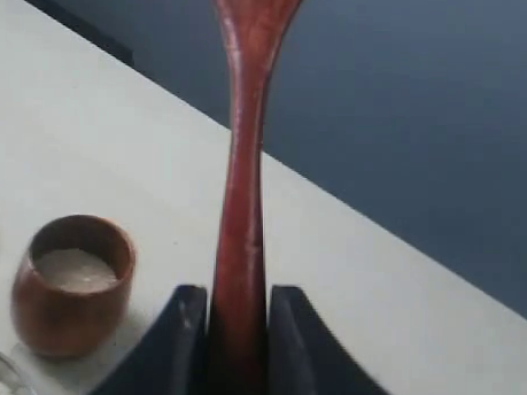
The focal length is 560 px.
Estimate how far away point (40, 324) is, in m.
0.346
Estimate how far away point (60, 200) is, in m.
0.495
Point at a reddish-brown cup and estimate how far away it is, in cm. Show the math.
Location: (59, 324)
Endpoints: (58, 357), (86, 215)
Size in the image = √((86 - 58)² + (357 - 215)²) = 145 px
Real size ≈ 9.2 cm
Depth = focal length × real size / size in the image = 560 × 9.2 / 145 = 35.5 cm
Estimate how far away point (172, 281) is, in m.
0.466
